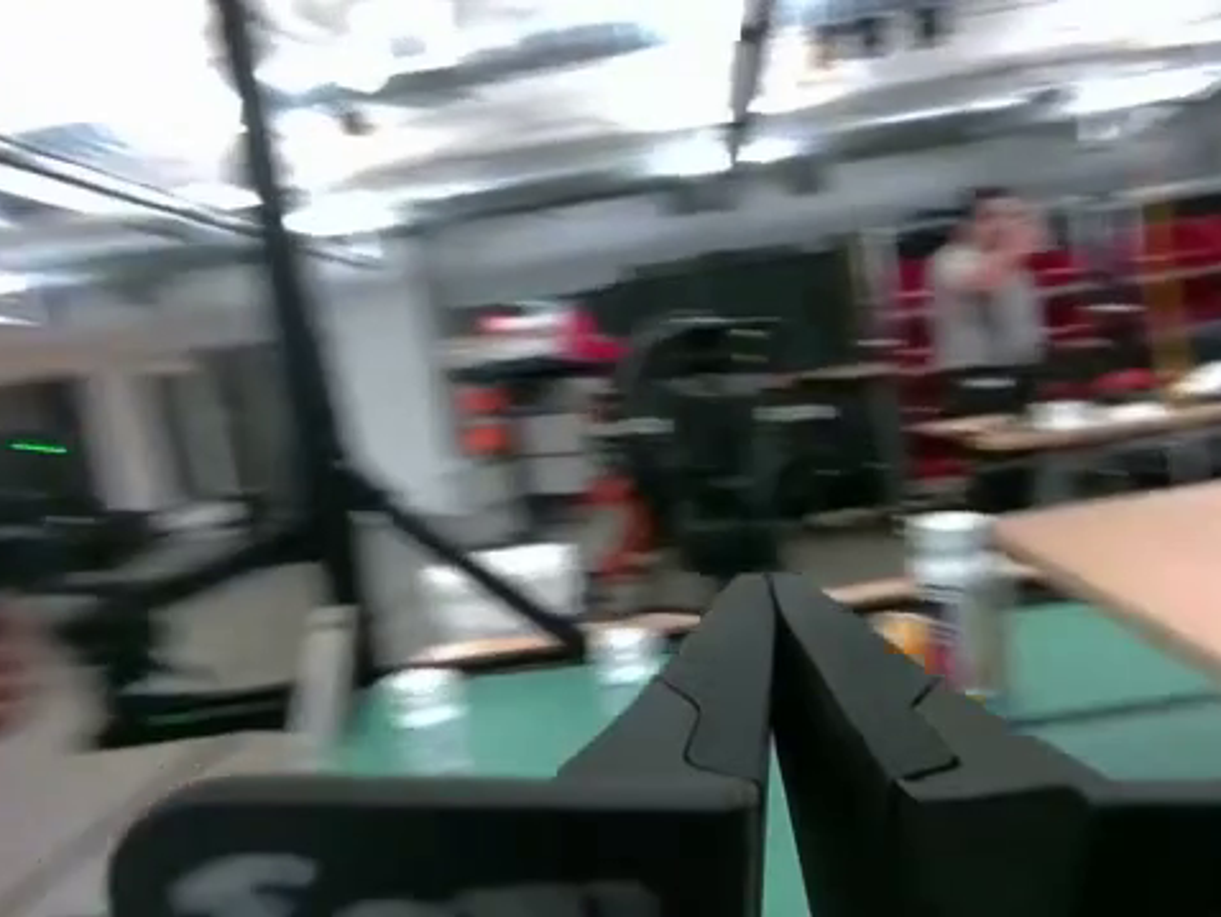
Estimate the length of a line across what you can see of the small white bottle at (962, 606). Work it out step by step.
Actual size ≈ 5.3 cm
Edges: (934, 613), (1004, 597)
Size in the image = √((1004 − 934)² + (613 − 597)²) = 72 px
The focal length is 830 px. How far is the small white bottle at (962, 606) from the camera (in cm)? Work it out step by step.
Distance = focal length × actual size / size in the image = 830 × 5.3 / 72 = 61.1 cm
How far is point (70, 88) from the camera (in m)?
3.512
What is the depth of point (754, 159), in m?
4.393
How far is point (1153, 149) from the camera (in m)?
4.200
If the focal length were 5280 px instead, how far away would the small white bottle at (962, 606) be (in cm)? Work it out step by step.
Distance = focal length × actual size / size in the image = 5280 × 5.3 / 72 = 388.7 cm
